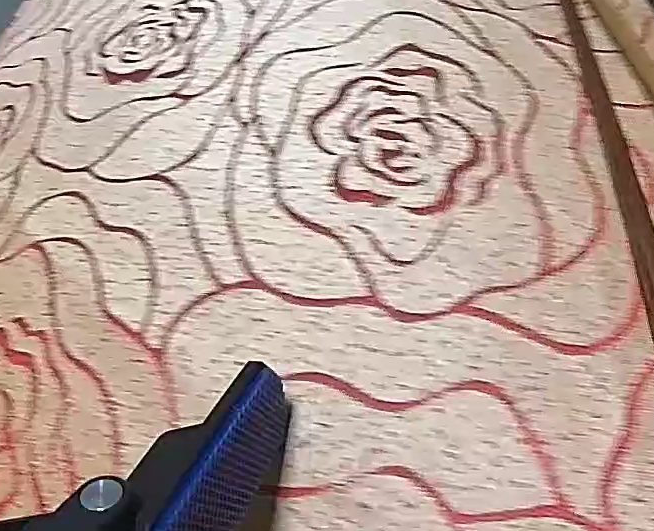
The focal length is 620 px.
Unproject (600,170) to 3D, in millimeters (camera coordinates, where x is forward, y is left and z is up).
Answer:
(152, -73, 25)

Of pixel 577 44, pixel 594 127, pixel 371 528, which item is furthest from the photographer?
pixel 577 44

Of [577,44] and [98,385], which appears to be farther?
[577,44]

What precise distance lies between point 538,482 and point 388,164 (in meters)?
0.098

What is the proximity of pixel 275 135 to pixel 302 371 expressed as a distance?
8.5cm

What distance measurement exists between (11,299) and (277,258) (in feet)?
0.290

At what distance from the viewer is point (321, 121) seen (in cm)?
19.1

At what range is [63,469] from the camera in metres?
0.134

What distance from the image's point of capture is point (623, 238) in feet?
0.450

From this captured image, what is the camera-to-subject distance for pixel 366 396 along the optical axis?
12.9 centimetres

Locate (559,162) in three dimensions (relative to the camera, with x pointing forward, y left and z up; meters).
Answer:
(0.158, -0.063, 0.028)

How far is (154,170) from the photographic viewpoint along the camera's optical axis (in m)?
0.195

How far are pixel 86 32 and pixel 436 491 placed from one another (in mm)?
276

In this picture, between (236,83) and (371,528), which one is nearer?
(371,528)

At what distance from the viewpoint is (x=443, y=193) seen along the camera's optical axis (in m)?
0.160

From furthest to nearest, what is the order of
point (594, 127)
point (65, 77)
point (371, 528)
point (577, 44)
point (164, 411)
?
point (65, 77) → point (577, 44) → point (594, 127) → point (164, 411) → point (371, 528)

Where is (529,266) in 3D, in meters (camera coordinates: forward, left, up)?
(0.140, -0.047, -0.001)

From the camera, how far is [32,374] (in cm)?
15.3

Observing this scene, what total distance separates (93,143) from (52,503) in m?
0.132

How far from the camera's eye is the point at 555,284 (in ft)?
0.442

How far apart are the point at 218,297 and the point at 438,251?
5.6 cm

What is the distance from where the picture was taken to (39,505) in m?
0.129

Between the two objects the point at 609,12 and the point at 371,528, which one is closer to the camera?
the point at 371,528
